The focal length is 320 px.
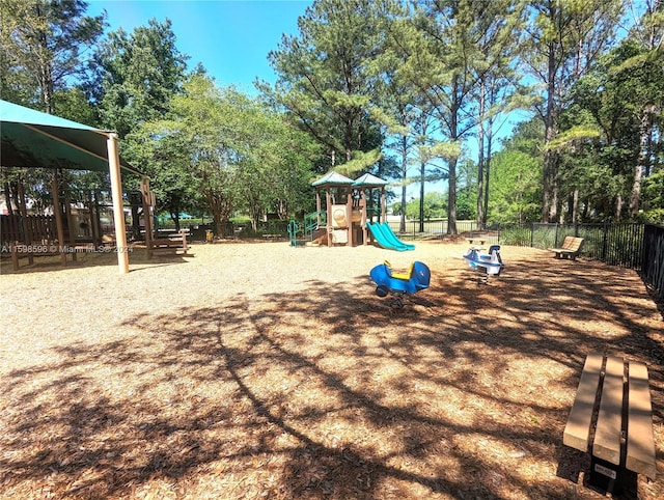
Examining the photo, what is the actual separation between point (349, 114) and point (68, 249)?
19.8 meters

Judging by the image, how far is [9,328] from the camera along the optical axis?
14.3 feet

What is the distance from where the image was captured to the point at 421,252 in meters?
12.7

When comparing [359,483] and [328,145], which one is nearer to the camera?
[359,483]

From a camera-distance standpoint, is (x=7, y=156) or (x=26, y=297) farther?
(x=7, y=156)

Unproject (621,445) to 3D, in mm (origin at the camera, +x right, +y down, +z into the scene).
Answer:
(1711, 1154, 1879)

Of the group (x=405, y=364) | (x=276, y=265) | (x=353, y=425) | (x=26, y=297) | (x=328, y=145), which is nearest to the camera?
(x=353, y=425)

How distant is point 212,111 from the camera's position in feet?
54.6

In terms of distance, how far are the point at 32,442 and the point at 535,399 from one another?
373cm

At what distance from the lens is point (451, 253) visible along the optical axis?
1220 centimetres

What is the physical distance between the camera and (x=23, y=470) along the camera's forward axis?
1944mm

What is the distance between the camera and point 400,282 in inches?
187

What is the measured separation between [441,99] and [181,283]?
18890 mm

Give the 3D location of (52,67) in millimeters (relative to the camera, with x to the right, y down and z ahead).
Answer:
(-15062, -9808, 17156)

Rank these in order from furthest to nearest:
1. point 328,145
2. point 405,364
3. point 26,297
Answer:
point 328,145 > point 26,297 > point 405,364

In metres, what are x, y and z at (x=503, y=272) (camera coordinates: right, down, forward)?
(4.33, 0.56, 8.03)

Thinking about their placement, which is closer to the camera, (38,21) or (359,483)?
(359,483)

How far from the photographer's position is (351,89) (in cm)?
2258

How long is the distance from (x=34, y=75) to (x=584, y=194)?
2910cm

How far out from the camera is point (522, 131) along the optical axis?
39.8 meters

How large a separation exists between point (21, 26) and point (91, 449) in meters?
21.8

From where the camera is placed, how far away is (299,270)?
28.2 feet

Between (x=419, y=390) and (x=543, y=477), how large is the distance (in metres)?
1.04
